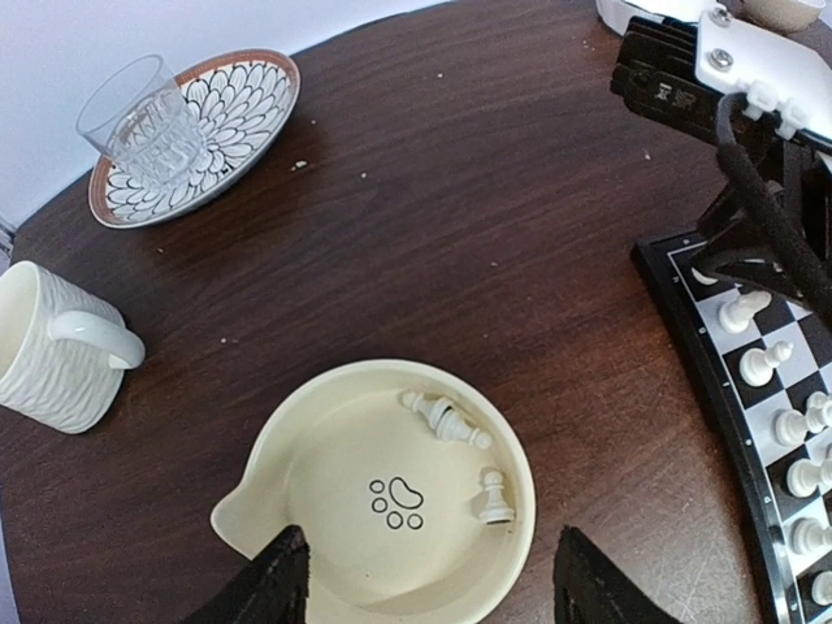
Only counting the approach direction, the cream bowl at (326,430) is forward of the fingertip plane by 10.5 centimeters.
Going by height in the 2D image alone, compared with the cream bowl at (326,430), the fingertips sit lower.
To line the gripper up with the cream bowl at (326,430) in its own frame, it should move 5.2 centimeters left and 4.7 centimeters down.
